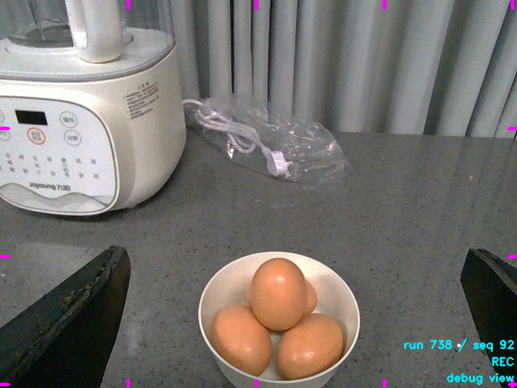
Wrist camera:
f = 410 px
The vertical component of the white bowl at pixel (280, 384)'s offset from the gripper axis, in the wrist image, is 18.0 cm down.
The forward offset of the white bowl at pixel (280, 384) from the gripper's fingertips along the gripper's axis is 8.0 cm.
